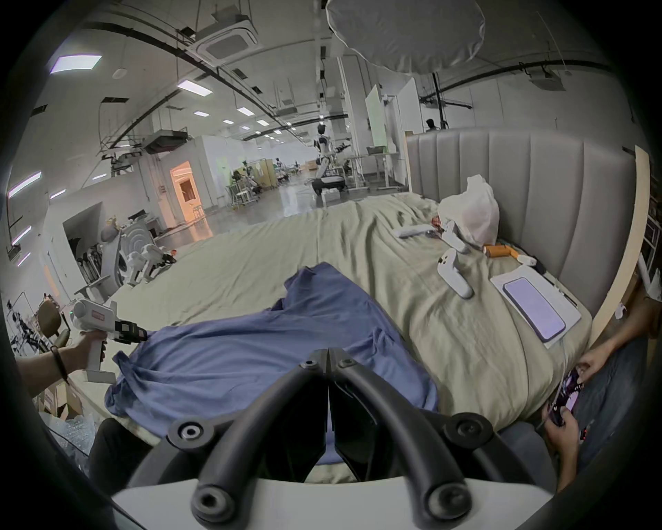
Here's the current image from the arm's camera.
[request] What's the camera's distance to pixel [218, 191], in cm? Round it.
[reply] 587 centimetres
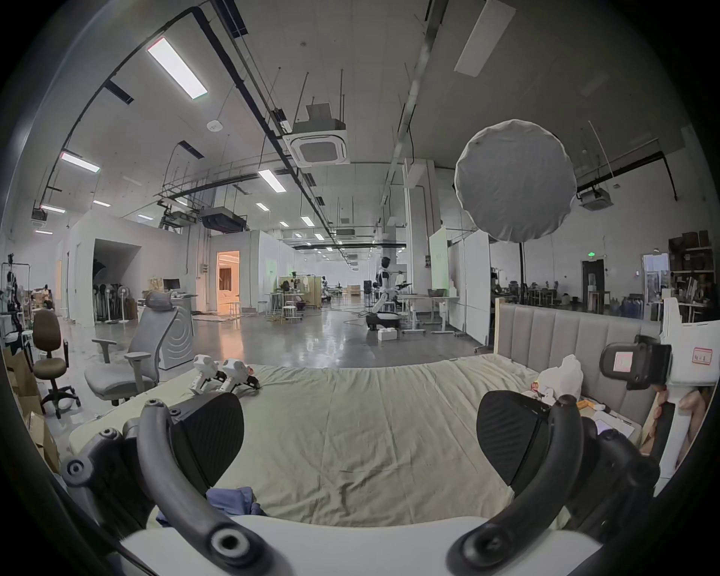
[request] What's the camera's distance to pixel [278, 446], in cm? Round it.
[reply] 51 centimetres
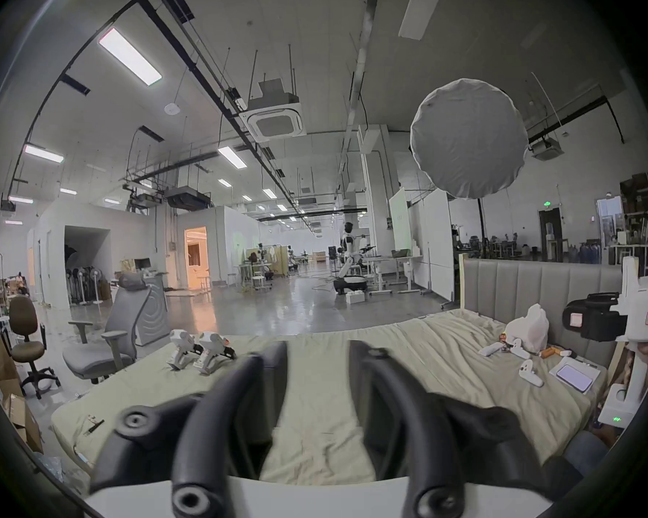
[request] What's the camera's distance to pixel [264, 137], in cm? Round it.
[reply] 338 centimetres
